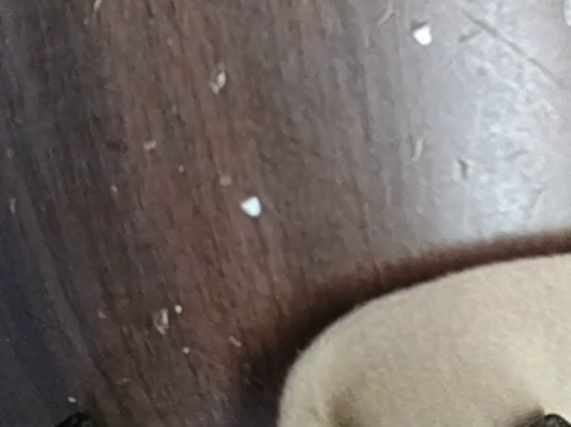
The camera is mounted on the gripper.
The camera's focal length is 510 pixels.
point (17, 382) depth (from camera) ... 10 cm
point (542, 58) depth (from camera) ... 8 cm
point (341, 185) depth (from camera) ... 9 cm
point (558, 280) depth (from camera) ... 9 cm
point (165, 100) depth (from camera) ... 8 cm
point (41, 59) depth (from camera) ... 8 cm
